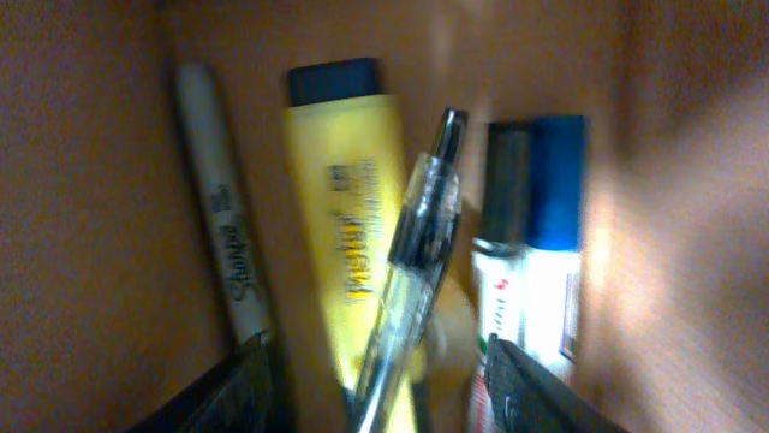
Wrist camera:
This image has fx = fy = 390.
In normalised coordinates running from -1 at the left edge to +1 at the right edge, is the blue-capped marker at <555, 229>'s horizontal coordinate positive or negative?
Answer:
positive
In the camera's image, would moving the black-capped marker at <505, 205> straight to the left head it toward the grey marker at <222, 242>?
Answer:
yes
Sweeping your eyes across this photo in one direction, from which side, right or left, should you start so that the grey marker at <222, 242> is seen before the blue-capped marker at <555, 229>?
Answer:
left
